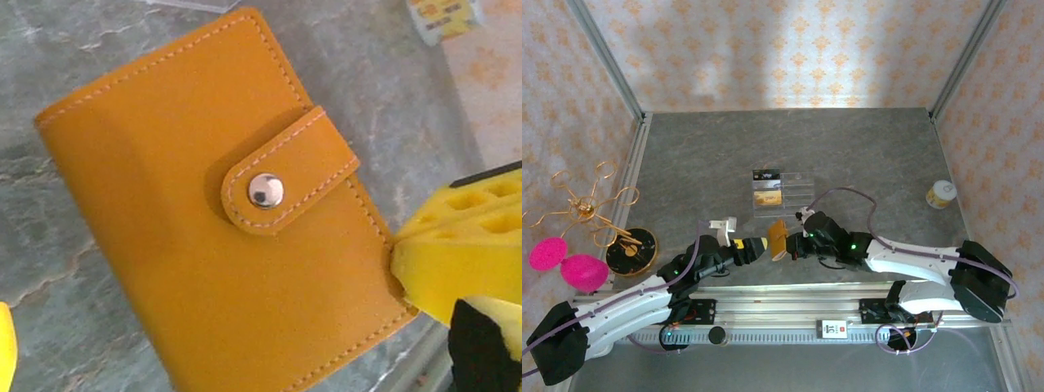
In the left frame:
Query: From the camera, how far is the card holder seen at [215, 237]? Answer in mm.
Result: The z-distance from the camera to the card holder seen at [215, 237] is 147 millimeters.
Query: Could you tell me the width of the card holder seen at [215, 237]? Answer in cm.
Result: A grasp on the card holder seen at [215, 237] requires a jaw opening of about 7.5 centimeters.
